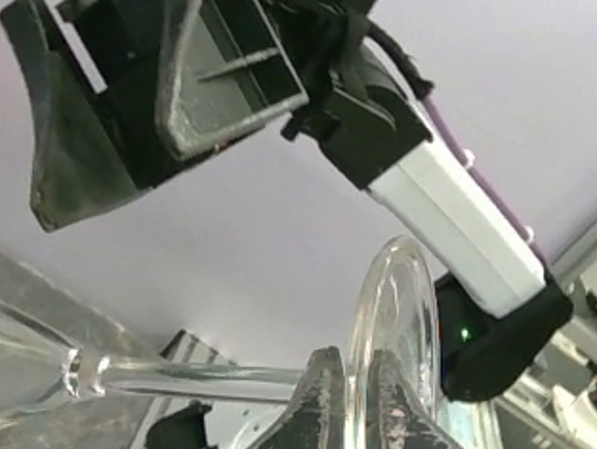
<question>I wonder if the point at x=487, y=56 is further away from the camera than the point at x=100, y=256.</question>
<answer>No.</answer>
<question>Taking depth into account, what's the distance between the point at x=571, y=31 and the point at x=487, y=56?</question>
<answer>87 mm.</answer>
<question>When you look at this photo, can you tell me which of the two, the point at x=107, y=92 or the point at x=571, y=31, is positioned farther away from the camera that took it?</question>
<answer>The point at x=571, y=31.</answer>
